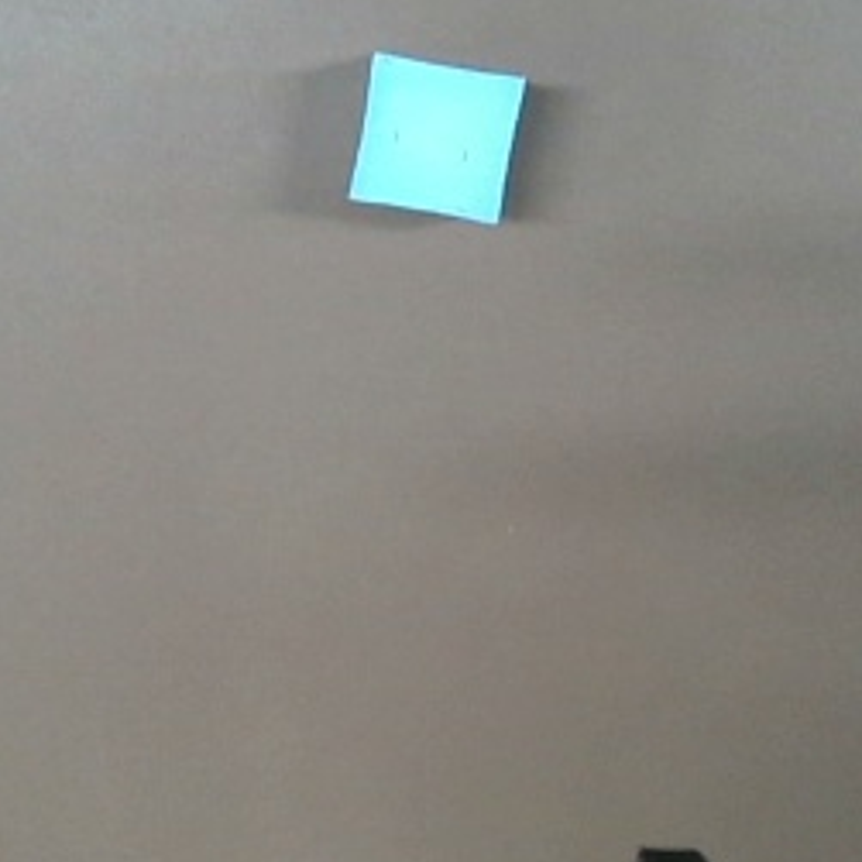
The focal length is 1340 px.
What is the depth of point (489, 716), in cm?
64.2
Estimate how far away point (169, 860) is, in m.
0.670
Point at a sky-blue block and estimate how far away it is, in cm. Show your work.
Position in the image: (441, 118)
Opposite edges: (364, 126), (510, 151)
Size in the image = √((510 - 364)² + (151 - 126)²) = 148 px
Real size ≈ 6.0 cm
Distance from the camera = focal length · real size / size in the image = 1340 · 6.0 / 148 = 54.3 cm
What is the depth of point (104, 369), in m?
0.614
